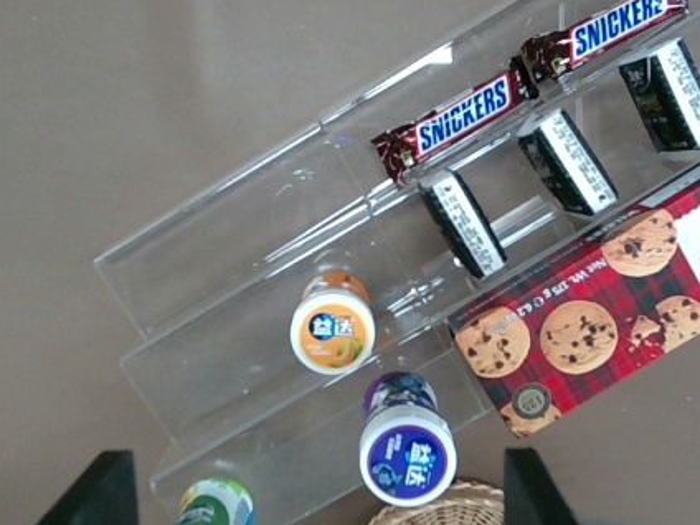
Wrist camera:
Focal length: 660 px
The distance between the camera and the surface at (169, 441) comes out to 60.3cm.
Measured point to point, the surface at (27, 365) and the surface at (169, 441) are 14.2cm apart.
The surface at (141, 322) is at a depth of 58.4cm.
